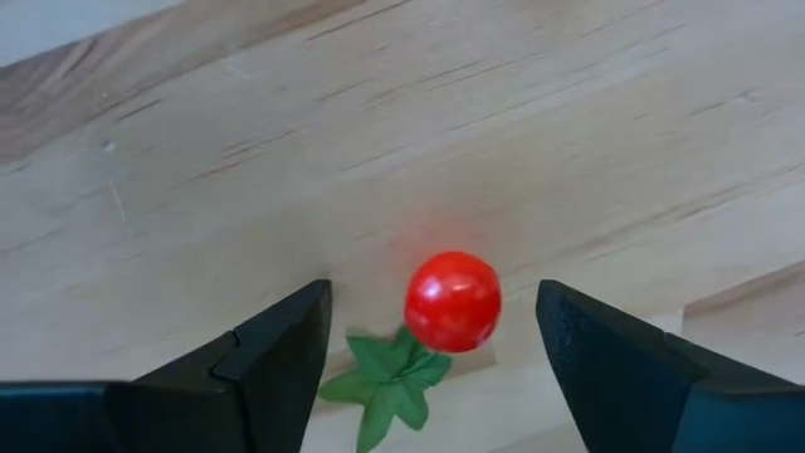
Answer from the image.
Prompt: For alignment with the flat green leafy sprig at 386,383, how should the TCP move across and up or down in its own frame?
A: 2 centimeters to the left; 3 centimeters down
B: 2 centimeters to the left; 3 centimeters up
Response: A

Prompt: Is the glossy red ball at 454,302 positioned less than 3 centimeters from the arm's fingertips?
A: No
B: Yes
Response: B

